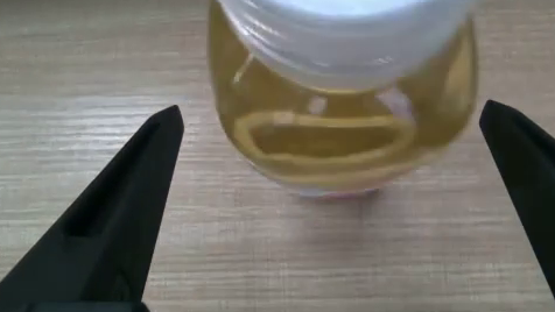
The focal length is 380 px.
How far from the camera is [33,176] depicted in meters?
0.211

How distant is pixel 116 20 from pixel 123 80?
0.040m

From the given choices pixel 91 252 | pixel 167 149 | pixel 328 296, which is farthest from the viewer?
pixel 328 296

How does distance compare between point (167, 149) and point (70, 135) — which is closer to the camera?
point (167, 149)

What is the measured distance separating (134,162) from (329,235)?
0.406ft

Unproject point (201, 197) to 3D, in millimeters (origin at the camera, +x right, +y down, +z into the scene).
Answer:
(-39, 21, 203)

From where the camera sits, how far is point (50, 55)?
22.6 cm

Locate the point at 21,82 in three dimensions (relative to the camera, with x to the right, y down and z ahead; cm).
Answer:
(-14.6, -4.3, 22.3)

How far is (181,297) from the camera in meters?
0.195

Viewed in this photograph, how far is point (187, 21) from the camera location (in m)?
0.224

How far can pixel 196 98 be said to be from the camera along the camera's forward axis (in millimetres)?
214

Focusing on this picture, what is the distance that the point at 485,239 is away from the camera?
0.636 ft

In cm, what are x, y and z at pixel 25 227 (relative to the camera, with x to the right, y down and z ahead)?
(-13.0, 3.7, 20.6)

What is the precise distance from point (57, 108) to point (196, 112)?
79 mm

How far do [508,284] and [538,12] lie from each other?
0.522 feet

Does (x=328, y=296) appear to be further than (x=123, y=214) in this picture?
Yes

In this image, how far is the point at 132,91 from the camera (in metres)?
0.217

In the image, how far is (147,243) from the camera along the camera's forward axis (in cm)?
9.8

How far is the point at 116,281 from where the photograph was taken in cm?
8.1

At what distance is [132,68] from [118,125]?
3.4cm

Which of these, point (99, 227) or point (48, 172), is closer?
point (99, 227)

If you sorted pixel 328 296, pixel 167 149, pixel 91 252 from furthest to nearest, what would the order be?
pixel 328 296
pixel 167 149
pixel 91 252

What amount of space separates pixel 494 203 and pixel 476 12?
0.370 ft
